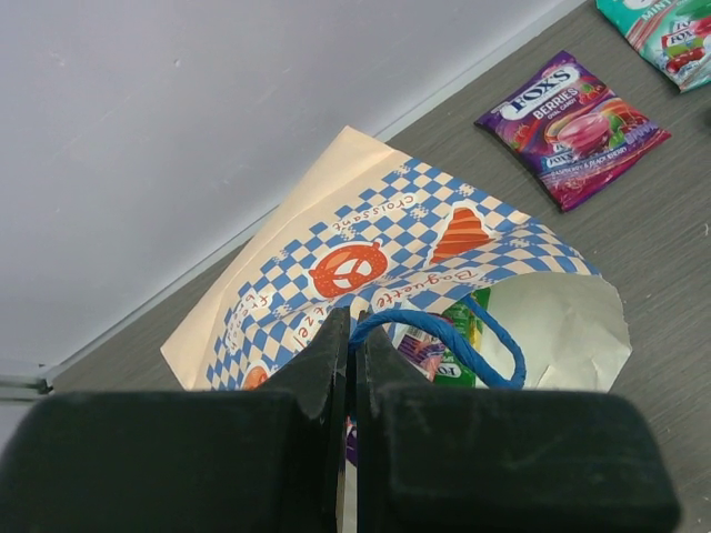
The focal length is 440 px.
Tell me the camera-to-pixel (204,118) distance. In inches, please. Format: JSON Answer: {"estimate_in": 17.4}
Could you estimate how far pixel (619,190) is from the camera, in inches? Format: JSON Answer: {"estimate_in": 18.1}
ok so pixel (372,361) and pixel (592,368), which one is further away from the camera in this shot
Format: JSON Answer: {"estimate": "pixel (592,368)"}
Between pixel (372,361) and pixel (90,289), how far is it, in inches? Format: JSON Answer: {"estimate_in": 22.1}
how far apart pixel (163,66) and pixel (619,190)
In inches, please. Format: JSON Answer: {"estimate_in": 18.4}
